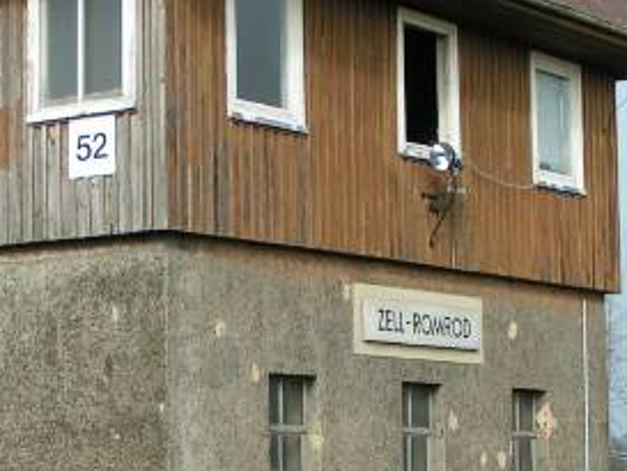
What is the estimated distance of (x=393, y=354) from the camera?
17749 mm

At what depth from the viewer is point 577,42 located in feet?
66.5

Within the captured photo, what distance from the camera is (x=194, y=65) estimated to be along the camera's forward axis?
1537cm

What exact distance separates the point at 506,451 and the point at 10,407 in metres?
5.61

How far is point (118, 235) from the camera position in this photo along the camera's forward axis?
15.3 meters

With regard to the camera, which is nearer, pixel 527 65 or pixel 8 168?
pixel 8 168

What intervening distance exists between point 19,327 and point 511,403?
5.75 metres

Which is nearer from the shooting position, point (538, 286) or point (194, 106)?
point (194, 106)

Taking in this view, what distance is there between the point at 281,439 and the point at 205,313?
1530 millimetres

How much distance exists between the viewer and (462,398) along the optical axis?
18728 millimetres

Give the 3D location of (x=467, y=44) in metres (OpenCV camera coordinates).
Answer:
(1.45, -1.80, 19.00)

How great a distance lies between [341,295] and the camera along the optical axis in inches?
673

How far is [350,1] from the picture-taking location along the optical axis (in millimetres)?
17317

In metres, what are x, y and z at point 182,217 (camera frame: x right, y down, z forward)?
(-0.99, -0.14, 15.12)

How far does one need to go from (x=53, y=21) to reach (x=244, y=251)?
2364 millimetres

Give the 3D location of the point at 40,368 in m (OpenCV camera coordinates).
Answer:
(-2.13, 1.04, 15.66)

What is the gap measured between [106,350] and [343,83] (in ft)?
11.0

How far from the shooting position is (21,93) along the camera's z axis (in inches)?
626

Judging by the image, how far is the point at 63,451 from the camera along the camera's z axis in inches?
608

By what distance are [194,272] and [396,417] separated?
3099mm

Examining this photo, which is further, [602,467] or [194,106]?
[602,467]
